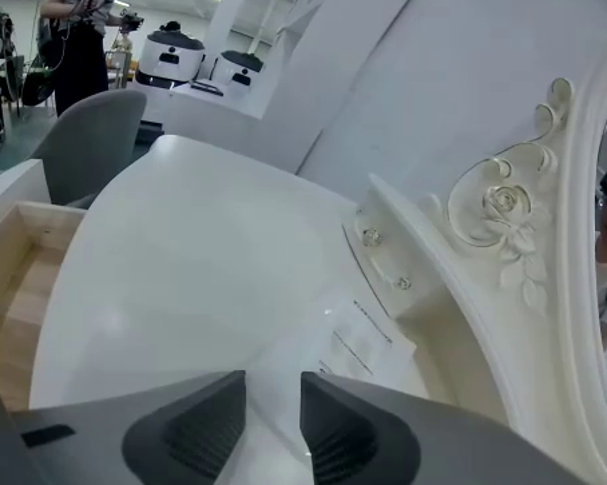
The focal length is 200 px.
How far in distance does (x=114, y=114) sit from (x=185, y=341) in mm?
521

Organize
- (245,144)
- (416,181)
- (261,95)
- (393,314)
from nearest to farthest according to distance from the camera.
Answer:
1. (393,314)
2. (416,181)
3. (245,144)
4. (261,95)

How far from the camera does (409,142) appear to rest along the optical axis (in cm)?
45.2

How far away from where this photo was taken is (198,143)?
29.9cm

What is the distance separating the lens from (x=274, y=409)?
0.095 metres

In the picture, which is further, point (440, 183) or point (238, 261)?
point (440, 183)

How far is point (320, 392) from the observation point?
0.270 feet

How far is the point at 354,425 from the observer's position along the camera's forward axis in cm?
5.8

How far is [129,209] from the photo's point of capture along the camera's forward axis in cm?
13.9

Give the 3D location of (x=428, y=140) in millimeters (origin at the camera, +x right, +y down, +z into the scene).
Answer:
(278, -228, 409)

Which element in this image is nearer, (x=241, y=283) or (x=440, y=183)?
(x=241, y=283)

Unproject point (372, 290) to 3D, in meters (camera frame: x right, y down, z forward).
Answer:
(0.088, 0.059, 0.247)

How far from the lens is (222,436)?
0.062m

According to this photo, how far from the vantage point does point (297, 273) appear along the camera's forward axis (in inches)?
7.71

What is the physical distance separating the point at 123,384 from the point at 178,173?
228 mm

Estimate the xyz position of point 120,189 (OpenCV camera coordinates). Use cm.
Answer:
(-17.2, -5.9, 14.8)

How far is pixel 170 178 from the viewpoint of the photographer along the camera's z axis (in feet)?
0.651

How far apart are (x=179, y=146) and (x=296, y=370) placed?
33.2 cm

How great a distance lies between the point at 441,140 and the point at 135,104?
0.680 meters

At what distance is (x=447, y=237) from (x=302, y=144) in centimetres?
73.5

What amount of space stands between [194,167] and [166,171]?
0.138 feet

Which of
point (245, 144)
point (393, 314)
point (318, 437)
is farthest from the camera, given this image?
point (245, 144)

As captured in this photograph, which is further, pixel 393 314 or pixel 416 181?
pixel 416 181
